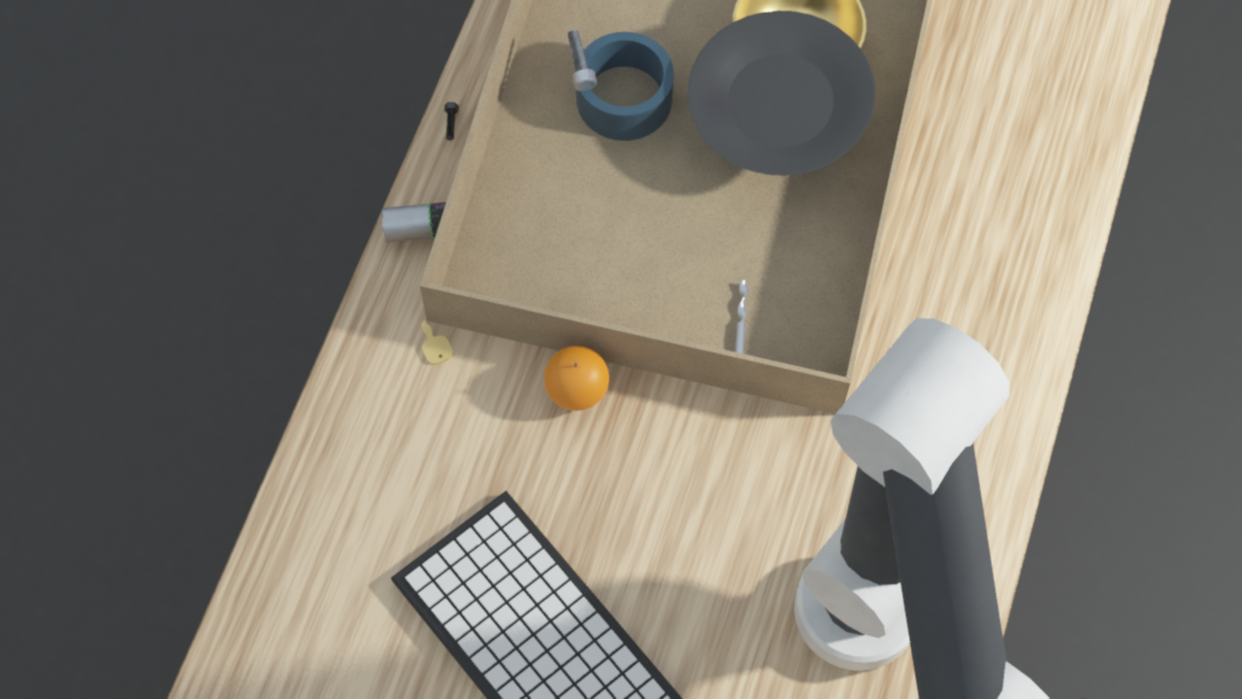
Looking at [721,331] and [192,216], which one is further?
[192,216]

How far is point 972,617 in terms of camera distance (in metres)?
1.310

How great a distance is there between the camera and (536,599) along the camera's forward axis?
67.32 inches

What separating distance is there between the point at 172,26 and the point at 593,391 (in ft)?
4.202

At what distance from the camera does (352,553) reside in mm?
1744

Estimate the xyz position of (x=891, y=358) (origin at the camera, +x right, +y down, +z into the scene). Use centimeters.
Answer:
(18.2, 0.6, 130.6)

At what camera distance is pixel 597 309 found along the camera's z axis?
1.842 meters

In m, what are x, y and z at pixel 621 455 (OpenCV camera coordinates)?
(0.000, 0.098, 1.784)

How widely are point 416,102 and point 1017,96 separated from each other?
3.407 ft

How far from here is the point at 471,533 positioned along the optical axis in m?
1.735

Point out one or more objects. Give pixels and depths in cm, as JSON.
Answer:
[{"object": "plate", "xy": [781, 92], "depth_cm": 188.3}]

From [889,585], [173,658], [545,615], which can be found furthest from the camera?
[173,658]

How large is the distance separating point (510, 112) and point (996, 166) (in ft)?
1.586

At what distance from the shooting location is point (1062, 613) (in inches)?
95.53

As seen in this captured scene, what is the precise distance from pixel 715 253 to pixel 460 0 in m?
1.062

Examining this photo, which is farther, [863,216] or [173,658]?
[173,658]

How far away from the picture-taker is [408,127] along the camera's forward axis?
8.877 feet

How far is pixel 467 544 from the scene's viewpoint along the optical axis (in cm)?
173.0
